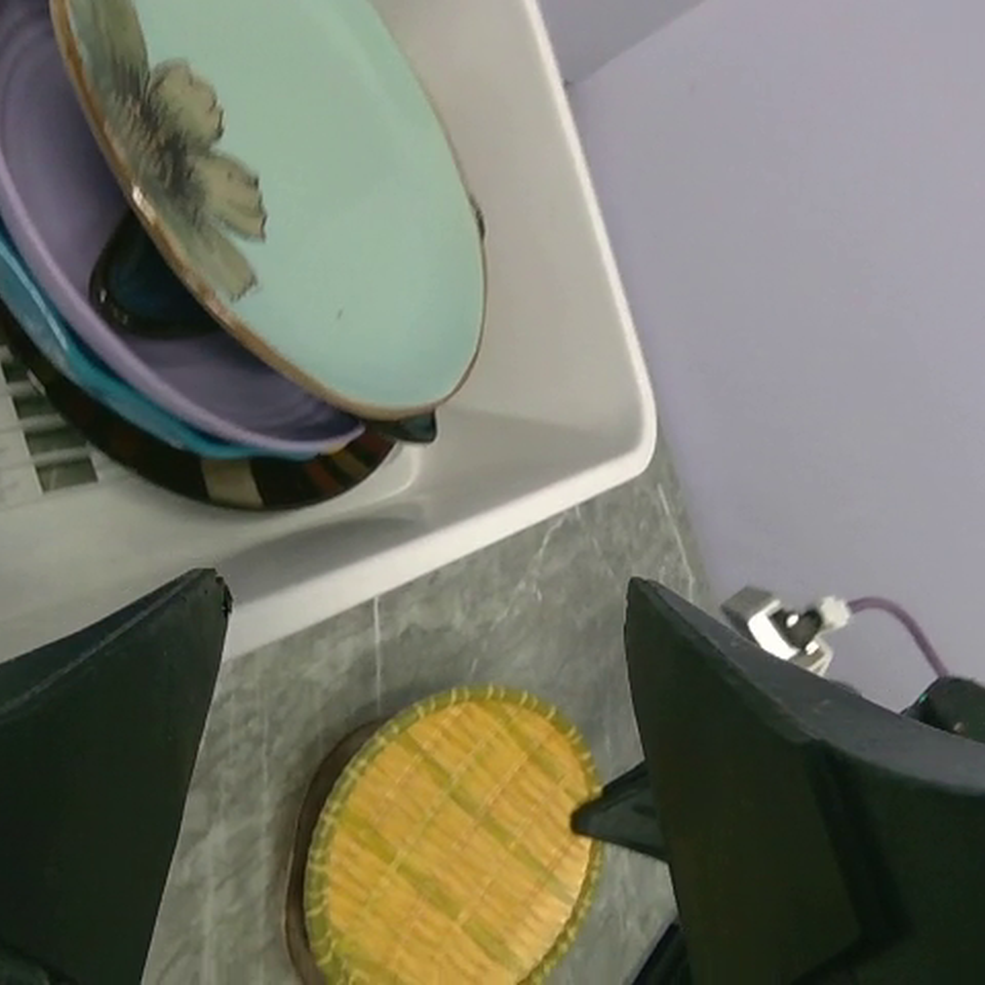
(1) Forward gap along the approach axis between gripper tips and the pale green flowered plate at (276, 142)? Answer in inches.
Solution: 7.6 in
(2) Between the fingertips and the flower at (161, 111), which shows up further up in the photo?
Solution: the flower at (161, 111)
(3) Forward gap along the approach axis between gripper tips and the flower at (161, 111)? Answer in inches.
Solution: 6.3 in
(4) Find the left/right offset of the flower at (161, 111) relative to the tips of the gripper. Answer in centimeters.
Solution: left: 8.5 cm
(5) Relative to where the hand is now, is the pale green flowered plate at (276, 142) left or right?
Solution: left
